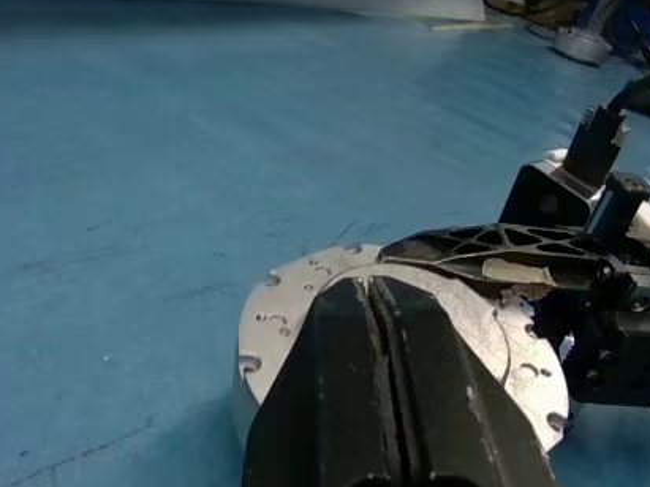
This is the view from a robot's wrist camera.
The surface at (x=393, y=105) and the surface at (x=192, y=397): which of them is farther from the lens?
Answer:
surface at (x=393, y=105)
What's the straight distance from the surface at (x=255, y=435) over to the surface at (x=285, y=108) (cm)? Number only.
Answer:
41.9
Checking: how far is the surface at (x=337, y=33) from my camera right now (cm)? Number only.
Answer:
72.8
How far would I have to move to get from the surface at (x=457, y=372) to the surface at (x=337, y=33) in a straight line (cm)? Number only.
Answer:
70.6
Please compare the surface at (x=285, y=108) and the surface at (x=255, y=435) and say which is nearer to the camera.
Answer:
surface at (x=255, y=435)
